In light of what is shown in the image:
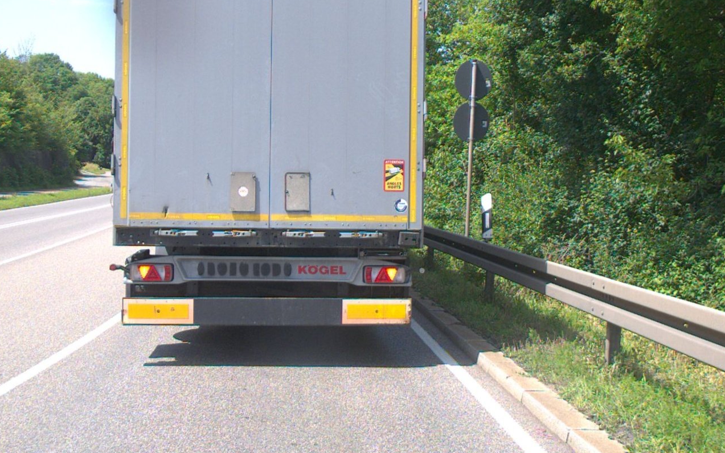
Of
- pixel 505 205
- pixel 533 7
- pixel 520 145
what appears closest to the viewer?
pixel 533 7

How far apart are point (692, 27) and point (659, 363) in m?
6.97

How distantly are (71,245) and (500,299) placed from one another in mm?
12075

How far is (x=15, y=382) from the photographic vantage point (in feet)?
23.0

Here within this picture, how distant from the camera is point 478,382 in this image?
23.8 ft

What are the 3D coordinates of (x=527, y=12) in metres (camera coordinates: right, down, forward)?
(2.92, -3.63, 16.37)

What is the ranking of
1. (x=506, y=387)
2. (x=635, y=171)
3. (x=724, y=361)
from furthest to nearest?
(x=635, y=171)
(x=506, y=387)
(x=724, y=361)

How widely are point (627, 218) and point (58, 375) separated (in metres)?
9.13

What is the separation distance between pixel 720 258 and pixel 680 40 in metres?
3.09

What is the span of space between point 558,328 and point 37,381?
16.5 ft

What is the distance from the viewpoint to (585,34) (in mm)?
14347

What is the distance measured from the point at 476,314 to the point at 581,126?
641cm

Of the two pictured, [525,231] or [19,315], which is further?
[525,231]

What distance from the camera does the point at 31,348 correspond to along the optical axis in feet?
27.0

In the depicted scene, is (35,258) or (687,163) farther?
(35,258)

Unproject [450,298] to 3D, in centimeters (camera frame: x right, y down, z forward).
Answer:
(104, 82, 1108)

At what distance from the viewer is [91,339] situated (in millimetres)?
8773

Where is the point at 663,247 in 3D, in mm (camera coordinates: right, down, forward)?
(3794, 240, 11847)

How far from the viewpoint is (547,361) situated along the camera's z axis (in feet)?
24.3

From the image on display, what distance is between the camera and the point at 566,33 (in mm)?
14259

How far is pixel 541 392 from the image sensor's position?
21.2 ft

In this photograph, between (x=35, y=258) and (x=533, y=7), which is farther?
(x=35, y=258)

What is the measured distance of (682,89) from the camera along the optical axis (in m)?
13.3
